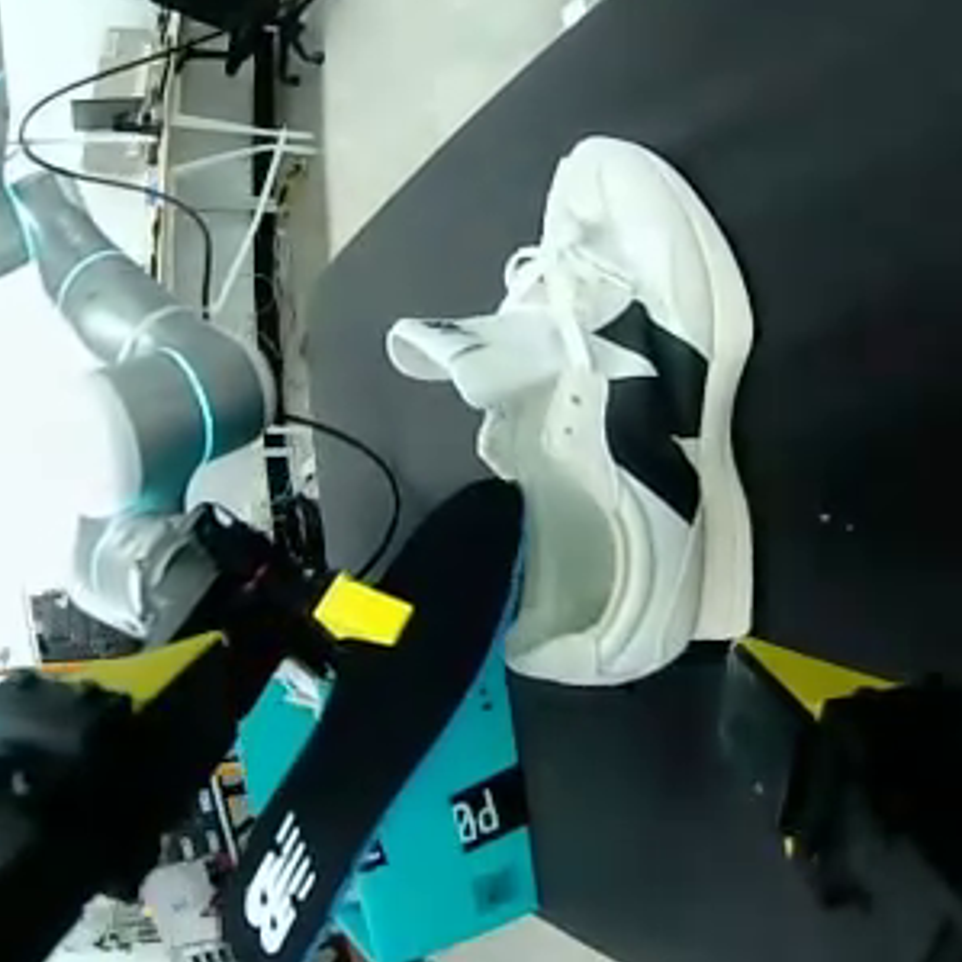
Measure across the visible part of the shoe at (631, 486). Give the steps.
Physical span ≈ 20.1 cm
Endpoints: (537, 245), (690, 638)
Apparent span = sqrt((690 - 537)^2 + (638 - 245)^2) = 422 px
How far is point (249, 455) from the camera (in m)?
3.280
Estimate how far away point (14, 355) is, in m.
2.706
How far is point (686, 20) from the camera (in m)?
0.340
